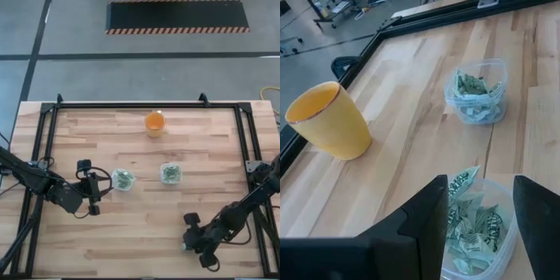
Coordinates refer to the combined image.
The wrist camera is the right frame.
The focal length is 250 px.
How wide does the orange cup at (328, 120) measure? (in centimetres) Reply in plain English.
7.9 centimeters
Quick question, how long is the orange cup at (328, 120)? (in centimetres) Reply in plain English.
Looks like 12.3 centimeters.
